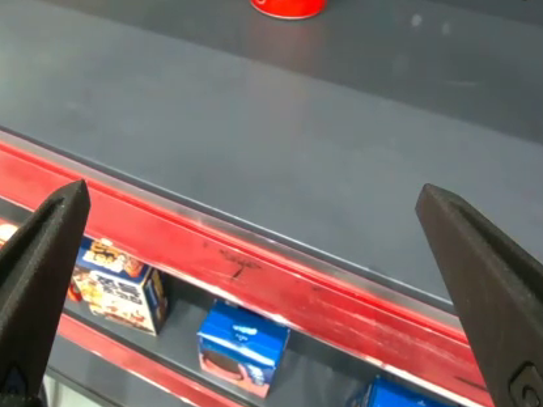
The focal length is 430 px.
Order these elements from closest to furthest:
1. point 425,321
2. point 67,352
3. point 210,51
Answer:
point 425,321 → point 210,51 → point 67,352

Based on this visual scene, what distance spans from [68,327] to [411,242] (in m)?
0.527

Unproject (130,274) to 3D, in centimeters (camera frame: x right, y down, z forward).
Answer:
(-16.8, 8.3, 48.4)

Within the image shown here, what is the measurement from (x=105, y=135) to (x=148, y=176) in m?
0.050

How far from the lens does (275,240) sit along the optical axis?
0.268 metres

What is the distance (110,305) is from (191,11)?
0.381 meters

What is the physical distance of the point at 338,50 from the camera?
1.271 feet

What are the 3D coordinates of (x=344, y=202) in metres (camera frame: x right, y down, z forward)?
(0.047, -0.001, 0.291)

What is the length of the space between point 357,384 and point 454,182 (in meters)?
0.370

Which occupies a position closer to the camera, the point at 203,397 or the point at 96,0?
the point at 96,0

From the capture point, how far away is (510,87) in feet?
1.284

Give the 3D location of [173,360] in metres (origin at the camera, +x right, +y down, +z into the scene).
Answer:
(-0.135, 0.215, 0.566)

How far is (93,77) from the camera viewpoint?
32.6cm

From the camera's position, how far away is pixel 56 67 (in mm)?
328

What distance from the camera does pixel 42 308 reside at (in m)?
0.085

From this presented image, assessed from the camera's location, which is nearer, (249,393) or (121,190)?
(121,190)

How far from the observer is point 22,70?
0.322m

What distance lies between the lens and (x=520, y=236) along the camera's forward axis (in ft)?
0.983

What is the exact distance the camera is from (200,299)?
619 millimetres

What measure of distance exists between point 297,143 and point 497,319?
234mm

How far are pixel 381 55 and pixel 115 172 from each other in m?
0.257

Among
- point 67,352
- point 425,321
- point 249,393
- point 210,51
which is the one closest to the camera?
point 425,321
